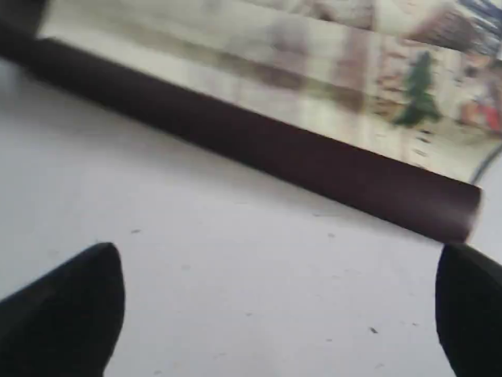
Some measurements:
> How far must the arm move sideways so the gripper is aligned with the guard stick at (252, 141)? Roughly is fine.
left 1 centimetre
> How much more forward travel do the fingers need to be level with the guard stick at (252, 141)? Roughly is fine.
7 centimetres
> Up or down in the image to point at the guard stick at (252, 141)?
up
